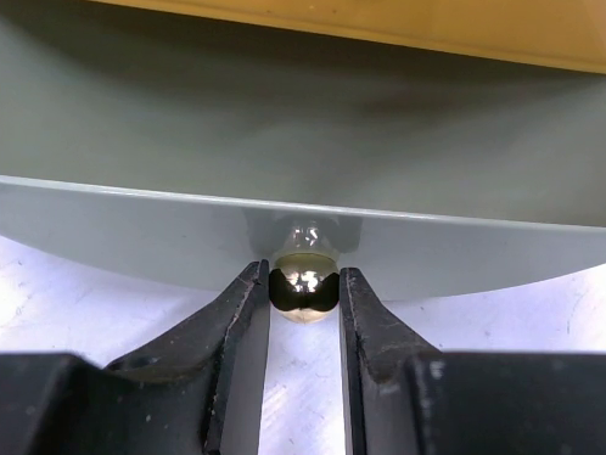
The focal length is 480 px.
1. Along the viewing direction, how far away is pixel x=41, y=6?
[1] 80 mm
[2] 227 mm
[3] 160 mm
[4] 113 mm
[3] 160 mm
2. Along the viewing direction, how far away is pixel x=146, y=31?
[1] 196 mm
[2] 95 mm
[1] 196 mm
3. Along the viewing direction, how far away is pixel x=141, y=288?
[1] 200 mm
[2] 81 mm
[3] 52 mm
[4] 127 mm
[1] 200 mm
4. Along the viewing direction, how far away is pixel x=505, y=252?
[1] 82 mm
[2] 137 mm
[2] 137 mm
5. Along the viewing direction, how far away is pixel x=253, y=299?
[1] 56 mm
[2] 121 mm
[3] 264 mm
[4] 26 mm
[2] 121 mm
